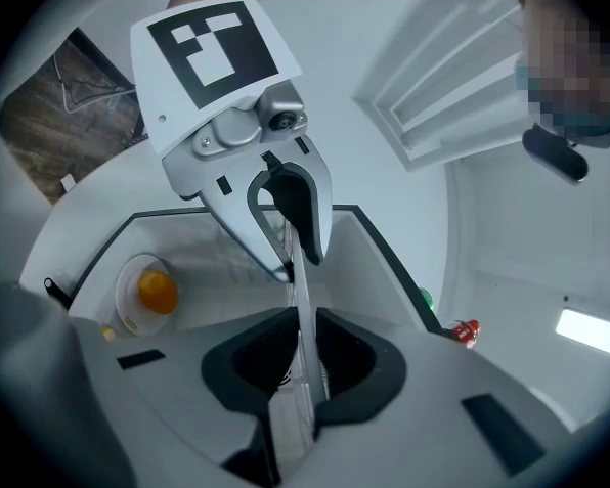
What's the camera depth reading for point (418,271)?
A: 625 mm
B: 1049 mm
B
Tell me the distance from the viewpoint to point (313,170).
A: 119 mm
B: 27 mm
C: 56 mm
A
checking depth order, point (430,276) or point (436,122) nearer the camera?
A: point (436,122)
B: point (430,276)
A
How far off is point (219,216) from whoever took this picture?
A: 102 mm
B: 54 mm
A
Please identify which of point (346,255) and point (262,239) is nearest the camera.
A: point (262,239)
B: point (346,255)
A
